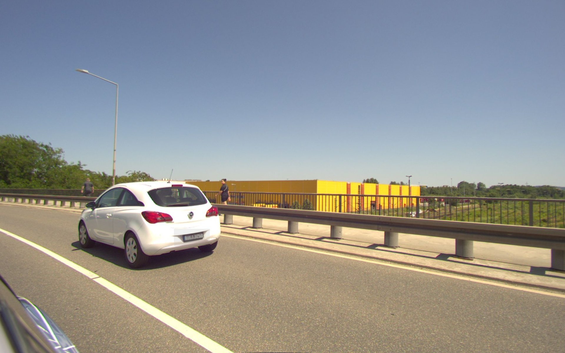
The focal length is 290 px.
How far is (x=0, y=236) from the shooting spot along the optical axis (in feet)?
27.4

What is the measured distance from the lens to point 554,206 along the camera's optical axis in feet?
21.4

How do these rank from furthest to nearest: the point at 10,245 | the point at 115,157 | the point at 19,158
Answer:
1. the point at 19,158
2. the point at 115,157
3. the point at 10,245

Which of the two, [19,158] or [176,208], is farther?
[19,158]

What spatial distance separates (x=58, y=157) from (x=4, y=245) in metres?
45.6

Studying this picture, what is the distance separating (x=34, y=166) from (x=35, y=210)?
29.3m

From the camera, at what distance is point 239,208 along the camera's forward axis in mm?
5510

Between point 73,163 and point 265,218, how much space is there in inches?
1988

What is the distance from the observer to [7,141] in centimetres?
4554

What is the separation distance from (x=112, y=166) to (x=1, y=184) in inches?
1119

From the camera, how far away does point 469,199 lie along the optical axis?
7.66m

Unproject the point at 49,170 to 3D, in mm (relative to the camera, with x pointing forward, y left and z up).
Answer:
(41212, 32089, 671)

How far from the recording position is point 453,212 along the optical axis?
775 cm

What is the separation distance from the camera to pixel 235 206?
5.32m

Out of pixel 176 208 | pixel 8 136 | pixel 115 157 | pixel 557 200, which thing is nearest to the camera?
pixel 176 208

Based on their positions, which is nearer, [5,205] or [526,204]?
[526,204]

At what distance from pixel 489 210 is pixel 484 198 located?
0.31m

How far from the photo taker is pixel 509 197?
690 centimetres

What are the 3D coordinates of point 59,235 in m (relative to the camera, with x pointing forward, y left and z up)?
(8.46, 6.30, -1.68)

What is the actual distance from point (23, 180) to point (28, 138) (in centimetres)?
589

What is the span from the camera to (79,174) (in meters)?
49.0

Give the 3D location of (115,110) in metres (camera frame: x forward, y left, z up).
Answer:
(20.96, 11.59, 4.50)
